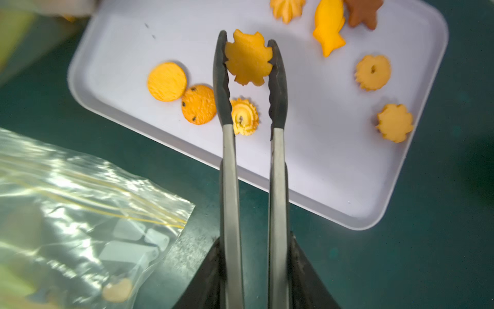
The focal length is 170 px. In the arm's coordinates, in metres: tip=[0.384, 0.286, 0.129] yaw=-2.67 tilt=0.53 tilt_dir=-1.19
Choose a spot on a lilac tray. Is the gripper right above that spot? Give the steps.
Lilac tray: at (321, 173)
Where the gripper would land: (248, 202)
Offset right in the picture ≈ 0.086 m
Offset up in the picture ≈ 0.032 m
Picture right, in the arm's axes = (cos(yaw), sin(yaw)) = (cos(-2.67), sin(-2.67)) = (-0.891, -0.454)
Picture up, in the arm's axes = (-sin(yaw), cos(yaw)) = (0.454, -0.891)
Move = offset right × picture right + offset up × picture up = 0.086 × (-0.891, -0.454) + 0.032 × (0.454, -0.891) = (-0.062, -0.068) m
Target = tip + move = (0.384, 0.286) + (-0.062, -0.068) = (0.322, 0.218) m
Length of the move = √((-0.062)² + (-0.068)²) = 0.092 m
Lined up (within 0.02 m)? 0.092 ≥ 0.02, so no
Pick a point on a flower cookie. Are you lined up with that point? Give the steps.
Flower cookie: at (248, 60)
Where the gripper would land: (248, 202)
Offset right in the picture ≈ -0.004 m
Offset up in the picture ≈ 0.110 m
Picture right, in the arm's axes = (cos(yaw), sin(yaw)) = (cos(-2.67), sin(-2.67)) = (-0.891, -0.454)
Picture up, in the arm's axes = (-sin(yaw), cos(yaw)) = (0.454, -0.891)
Move = offset right × picture right + offset up × picture up = -0.004 × (-0.891, -0.454) + 0.110 × (0.454, -0.891) = (0.054, -0.096) m
Target = tip + move = (0.384, 0.286) + (0.054, -0.096) = (0.438, 0.190) m
Length of the move = √(0.054² + (-0.096)²) = 0.110 m
Lined up (within 0.02 m)? 0.110 ≥ 0.02, so no
